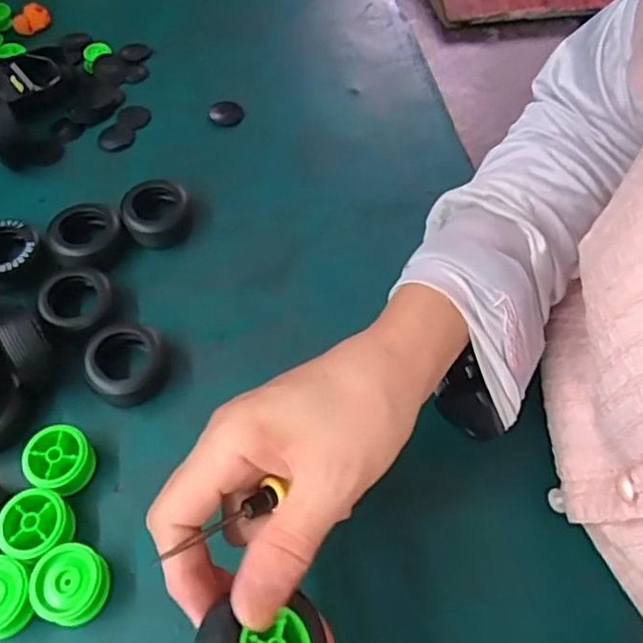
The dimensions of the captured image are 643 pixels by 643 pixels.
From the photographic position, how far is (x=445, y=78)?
147.1cm

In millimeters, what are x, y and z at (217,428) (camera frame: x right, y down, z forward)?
(-42, 43, 250)

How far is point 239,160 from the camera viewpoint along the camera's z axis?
0.48 meters

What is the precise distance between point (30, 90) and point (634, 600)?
51.4cm

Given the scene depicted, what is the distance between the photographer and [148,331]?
1.245 ft

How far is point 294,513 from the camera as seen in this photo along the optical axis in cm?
23.8

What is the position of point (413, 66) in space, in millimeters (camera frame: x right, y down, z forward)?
(81, -225, 533)

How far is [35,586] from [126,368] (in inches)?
5.26

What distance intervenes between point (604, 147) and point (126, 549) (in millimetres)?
337

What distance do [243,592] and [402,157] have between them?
0.36m

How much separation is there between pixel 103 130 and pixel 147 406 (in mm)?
240

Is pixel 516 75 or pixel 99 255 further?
pixel 516 75

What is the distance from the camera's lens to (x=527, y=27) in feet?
5.15

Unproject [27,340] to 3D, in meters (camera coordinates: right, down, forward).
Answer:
(-0.165, 0.011, 0.339)

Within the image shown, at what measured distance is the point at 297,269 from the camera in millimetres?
431

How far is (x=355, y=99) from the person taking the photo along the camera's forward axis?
0.51 metres

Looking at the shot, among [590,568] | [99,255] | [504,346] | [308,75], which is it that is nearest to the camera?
[504,346]

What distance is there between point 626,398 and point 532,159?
0.14m

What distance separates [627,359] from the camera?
9.92 inches

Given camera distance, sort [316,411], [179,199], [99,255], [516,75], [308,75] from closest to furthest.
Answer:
1. [316,411]
2. [99,255]
3. [179,199]
4. [308,75]
5. [516,75]

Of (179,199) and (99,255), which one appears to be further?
(179,199)

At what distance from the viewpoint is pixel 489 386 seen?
316 millimetres
